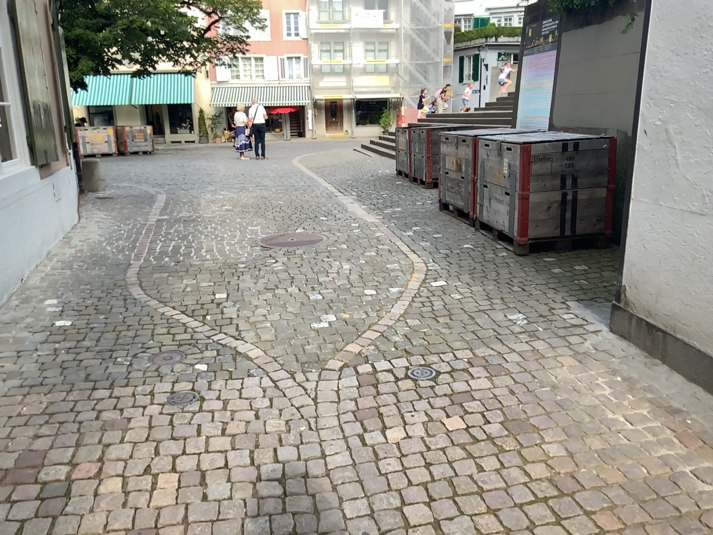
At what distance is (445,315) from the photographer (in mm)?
3803

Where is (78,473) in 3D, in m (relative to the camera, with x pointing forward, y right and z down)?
(2.26, -1.04, 0.79)

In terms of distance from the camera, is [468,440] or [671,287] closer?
[468,440]

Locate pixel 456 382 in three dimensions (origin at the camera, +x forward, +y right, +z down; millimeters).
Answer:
(2918, 525, 562)

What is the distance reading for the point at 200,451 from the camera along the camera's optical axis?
7.89 ft

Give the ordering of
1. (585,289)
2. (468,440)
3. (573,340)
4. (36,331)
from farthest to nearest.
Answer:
(585,289), (36,331), (573,340), (468,440)

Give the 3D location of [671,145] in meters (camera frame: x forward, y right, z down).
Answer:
(2.82, 1.53, -0.59)

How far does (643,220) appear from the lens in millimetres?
3053

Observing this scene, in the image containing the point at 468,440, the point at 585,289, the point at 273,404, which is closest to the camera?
the point at 468,440

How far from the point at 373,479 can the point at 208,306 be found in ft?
7.14

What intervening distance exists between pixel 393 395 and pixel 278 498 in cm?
86

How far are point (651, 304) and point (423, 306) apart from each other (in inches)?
56.4

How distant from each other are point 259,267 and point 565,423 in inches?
118

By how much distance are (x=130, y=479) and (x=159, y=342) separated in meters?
1.32

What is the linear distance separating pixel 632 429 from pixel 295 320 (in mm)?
2077

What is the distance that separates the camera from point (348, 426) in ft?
8.52

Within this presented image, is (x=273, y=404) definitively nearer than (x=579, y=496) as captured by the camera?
No

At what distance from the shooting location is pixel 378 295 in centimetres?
425

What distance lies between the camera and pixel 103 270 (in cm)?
489

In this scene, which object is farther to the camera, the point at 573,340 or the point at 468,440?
the point at 573,340

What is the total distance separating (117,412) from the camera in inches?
106

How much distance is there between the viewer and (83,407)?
8.93ft

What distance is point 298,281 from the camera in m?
4.57
